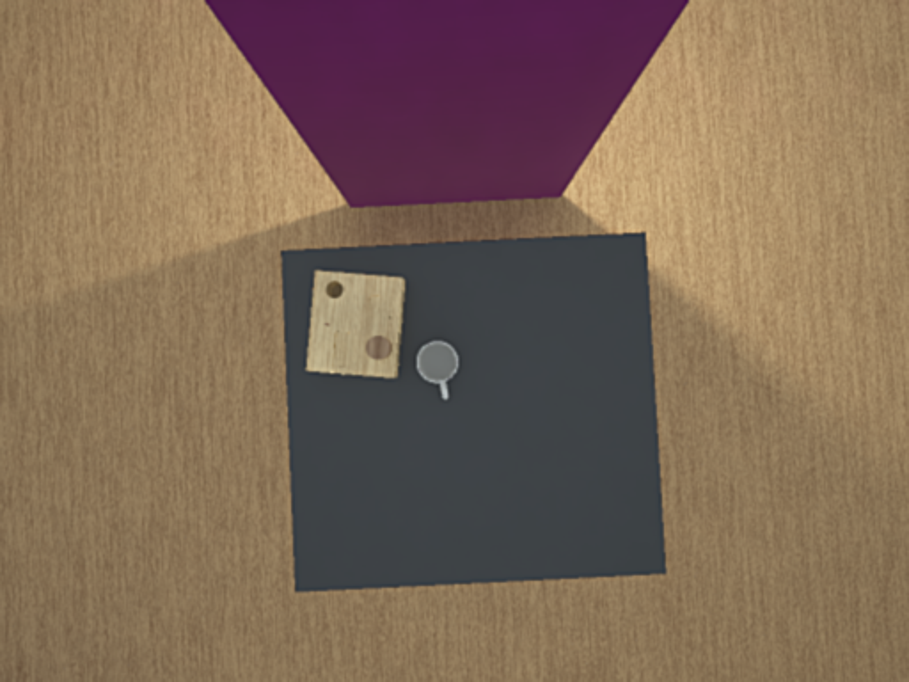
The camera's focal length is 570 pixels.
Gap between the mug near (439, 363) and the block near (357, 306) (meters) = 0.046
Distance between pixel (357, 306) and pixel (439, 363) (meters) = 0.207
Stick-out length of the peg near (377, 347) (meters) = 0.046
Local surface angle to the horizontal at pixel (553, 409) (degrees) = 0
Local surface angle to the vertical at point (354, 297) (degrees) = 90
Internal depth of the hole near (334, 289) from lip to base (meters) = 0.056
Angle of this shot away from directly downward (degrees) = 2
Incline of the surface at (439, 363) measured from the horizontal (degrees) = 0
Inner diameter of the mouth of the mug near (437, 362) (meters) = 0.076
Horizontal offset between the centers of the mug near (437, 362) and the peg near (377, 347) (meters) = 0.119
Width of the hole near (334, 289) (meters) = 0.036
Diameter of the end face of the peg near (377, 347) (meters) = 0.047
